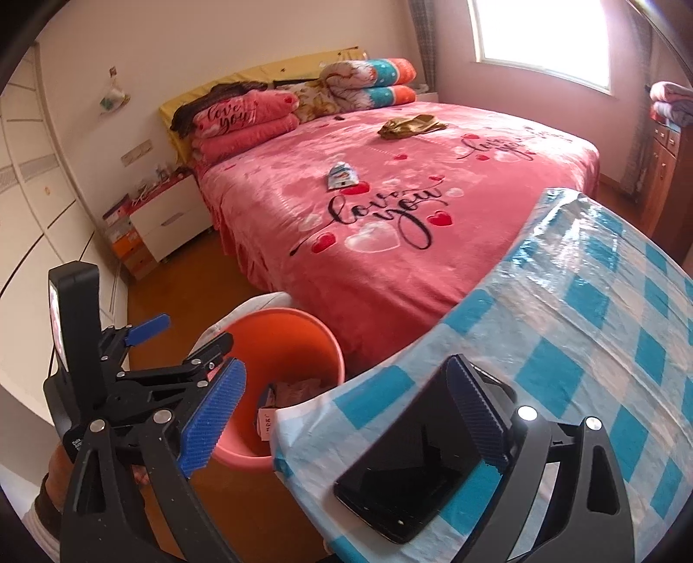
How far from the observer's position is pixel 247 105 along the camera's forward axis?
1.174 m

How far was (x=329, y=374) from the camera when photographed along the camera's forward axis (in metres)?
0.419

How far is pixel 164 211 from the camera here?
1330 mm

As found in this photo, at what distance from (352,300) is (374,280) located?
0.048 m

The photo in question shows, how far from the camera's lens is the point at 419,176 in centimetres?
66.2

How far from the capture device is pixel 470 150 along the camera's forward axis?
2.483 ft

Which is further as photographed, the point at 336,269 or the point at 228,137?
the point at 228,137

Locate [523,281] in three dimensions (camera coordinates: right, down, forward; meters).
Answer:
(0.178, -0.006, 0.230)

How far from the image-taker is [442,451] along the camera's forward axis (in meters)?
0.144

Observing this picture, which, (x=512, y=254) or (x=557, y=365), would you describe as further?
(x=512, y=254)

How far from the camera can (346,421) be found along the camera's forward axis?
17.5 cm

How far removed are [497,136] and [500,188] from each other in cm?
55.0

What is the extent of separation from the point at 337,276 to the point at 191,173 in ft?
4.955

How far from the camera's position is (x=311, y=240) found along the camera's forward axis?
0.524 meters

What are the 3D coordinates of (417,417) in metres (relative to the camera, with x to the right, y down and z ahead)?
(0.047, 0.089, 0.164)

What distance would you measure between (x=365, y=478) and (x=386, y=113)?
1765 mm
